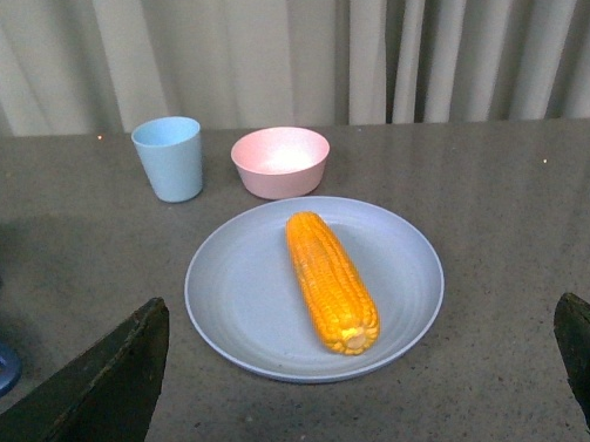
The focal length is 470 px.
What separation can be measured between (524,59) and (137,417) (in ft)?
2.46

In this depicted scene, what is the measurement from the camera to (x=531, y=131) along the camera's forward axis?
0.68m

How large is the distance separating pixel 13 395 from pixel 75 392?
0.35 meters

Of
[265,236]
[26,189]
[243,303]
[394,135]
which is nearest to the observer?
[243,303]

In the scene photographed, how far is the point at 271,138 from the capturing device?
0.62 m

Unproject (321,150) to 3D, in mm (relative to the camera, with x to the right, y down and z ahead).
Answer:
(34, -88, 578)

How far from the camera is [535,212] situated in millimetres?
510

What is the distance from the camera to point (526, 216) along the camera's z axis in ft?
1.66

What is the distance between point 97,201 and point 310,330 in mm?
334

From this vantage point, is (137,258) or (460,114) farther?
(460,114)

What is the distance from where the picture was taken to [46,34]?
645 mm

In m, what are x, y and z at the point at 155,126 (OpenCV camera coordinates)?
(-0.166, -0.114, 0.563)

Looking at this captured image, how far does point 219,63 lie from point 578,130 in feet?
1.79

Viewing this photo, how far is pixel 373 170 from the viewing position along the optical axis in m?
0.60

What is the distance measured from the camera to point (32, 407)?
2.77 inches

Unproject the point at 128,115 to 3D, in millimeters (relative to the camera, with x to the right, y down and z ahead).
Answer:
(-252, -160, 716)

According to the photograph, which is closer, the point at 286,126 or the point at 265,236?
the point at 265,236

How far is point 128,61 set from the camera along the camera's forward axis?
0.66m

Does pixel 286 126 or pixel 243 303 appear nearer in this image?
pixel 243 303

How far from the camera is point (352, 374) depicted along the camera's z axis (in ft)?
1.09

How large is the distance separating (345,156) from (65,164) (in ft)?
1.26

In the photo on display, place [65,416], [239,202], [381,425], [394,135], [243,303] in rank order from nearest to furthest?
[65,416] → [381,425] → [243,303] → [239,202] → [394,135]

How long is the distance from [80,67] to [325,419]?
617mm
